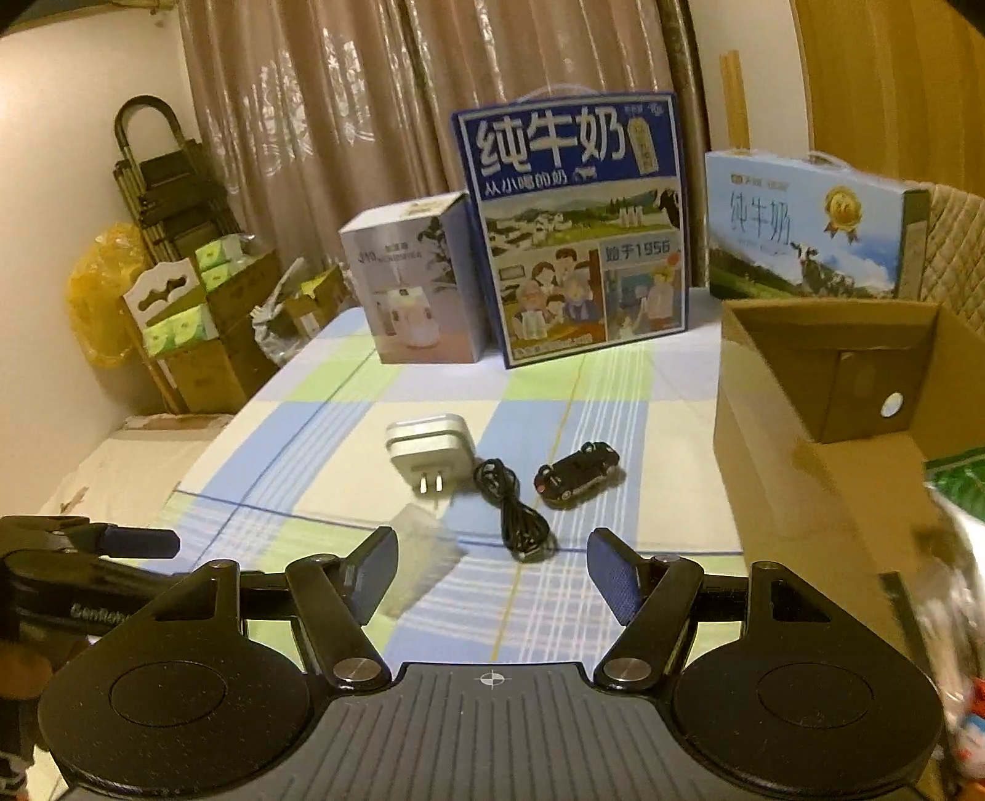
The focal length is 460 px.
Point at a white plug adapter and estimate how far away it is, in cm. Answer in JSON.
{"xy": [432, 451], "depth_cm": 33.4}
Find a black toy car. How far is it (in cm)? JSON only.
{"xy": [566, 479], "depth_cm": 32.9}
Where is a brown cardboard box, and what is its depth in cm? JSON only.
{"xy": [822, 477], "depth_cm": 14.1}
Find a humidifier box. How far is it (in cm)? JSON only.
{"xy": [412, 262], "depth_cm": 46.7}
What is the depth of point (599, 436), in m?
0.39
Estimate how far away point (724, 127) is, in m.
0.87
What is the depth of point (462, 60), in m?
1.10
